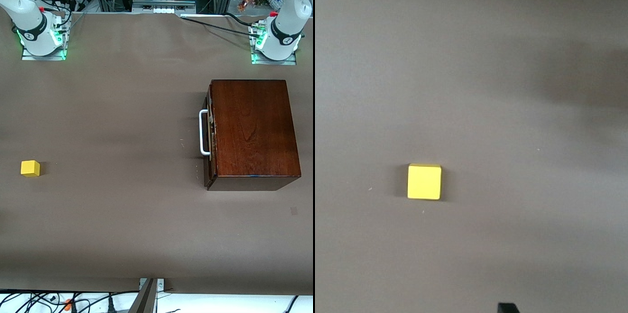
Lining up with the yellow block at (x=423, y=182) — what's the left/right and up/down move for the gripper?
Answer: 1.8 cm right; 1.9 cm up
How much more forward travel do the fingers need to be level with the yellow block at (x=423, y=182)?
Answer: 37.5 cm
